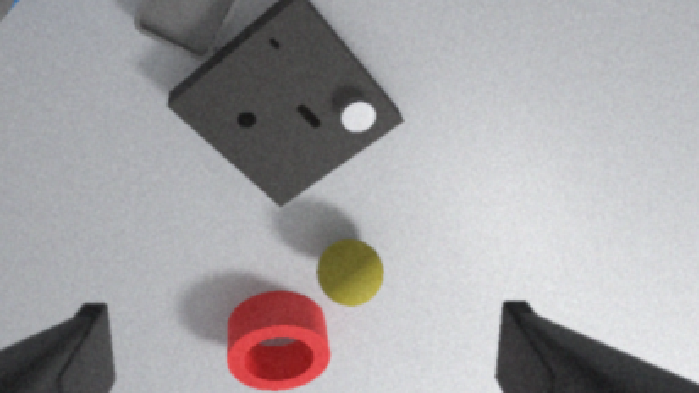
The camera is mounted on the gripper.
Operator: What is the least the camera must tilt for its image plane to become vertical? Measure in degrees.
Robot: 51°
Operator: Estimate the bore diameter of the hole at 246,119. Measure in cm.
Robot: 1.6 centimeters
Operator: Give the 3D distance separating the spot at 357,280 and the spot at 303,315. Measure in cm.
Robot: 9.9 centimeters
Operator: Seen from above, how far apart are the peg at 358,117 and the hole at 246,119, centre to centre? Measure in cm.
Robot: 9.2 centimeters
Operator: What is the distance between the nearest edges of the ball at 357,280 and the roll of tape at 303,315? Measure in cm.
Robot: 4.5 centimeters
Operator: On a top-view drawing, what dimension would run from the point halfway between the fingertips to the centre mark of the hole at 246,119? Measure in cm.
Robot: 13.9 centimeters
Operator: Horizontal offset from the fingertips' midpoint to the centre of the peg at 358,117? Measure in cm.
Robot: 15.6 centimeters
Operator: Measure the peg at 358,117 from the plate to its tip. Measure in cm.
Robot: 1.0 centimeters
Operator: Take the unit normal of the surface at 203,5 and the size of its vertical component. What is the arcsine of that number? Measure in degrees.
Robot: 90°
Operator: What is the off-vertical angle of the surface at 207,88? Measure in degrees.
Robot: 89°
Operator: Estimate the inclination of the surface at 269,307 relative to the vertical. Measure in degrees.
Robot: 0°
